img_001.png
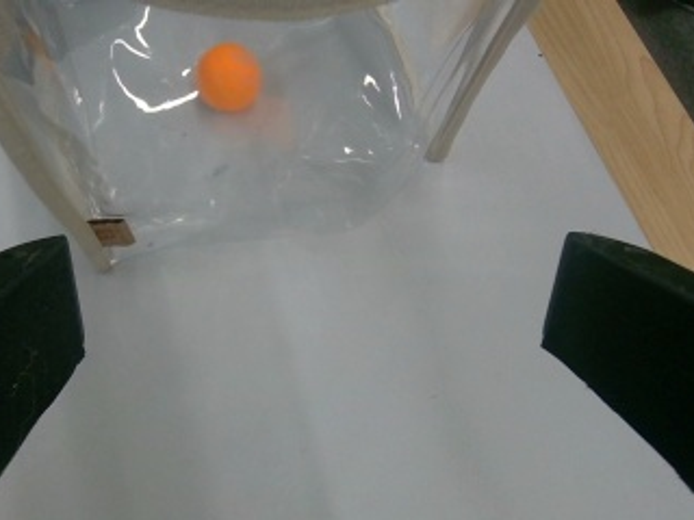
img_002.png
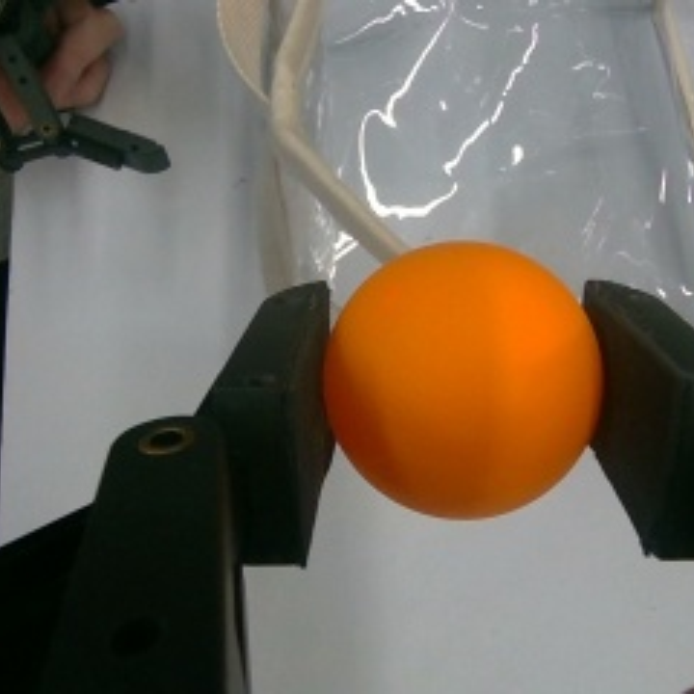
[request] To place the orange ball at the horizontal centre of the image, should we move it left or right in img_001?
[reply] Right.
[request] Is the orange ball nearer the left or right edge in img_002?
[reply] Right.
